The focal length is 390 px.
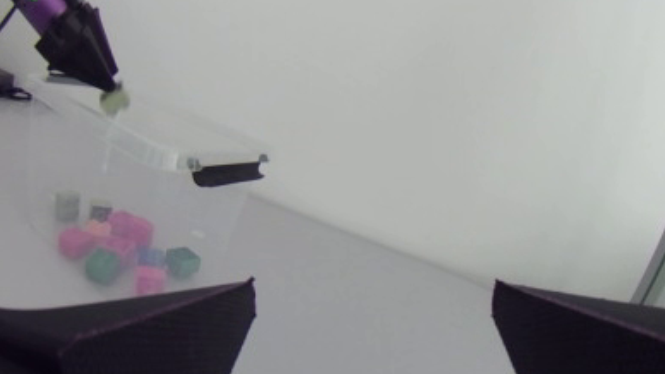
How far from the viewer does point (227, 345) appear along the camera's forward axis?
86mm

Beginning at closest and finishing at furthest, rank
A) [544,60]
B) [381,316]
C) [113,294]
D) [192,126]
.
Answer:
[113,294]
[192,126]
[381,316]
[544,60]

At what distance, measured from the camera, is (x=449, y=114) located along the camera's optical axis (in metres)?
0.74

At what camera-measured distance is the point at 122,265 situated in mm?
338

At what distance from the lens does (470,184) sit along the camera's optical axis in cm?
76.5

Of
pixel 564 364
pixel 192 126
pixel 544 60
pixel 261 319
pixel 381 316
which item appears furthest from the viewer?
pixel 544 60

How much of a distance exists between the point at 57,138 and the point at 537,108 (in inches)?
31.93

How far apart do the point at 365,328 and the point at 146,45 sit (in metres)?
0.79

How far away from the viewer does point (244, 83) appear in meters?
0.79

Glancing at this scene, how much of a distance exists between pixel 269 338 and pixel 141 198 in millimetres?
195

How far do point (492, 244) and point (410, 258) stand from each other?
184 mm

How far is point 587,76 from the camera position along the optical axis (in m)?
0.68

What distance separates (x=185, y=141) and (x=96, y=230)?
0.555ft

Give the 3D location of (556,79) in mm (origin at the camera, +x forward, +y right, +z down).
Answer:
(696, 460, -228)

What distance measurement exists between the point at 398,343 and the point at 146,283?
300 mm

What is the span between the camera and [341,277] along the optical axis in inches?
23.25

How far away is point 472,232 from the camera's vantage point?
0.78m

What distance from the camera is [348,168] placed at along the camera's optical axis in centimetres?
79.6

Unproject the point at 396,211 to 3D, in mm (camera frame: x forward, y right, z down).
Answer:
(798, 132, 51)

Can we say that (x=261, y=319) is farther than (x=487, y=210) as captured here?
No

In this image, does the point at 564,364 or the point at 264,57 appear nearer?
the point at 564,364

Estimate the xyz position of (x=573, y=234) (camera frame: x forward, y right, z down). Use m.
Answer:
(0.749, 0.535, 0.106)

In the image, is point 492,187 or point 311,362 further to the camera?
point 492,187
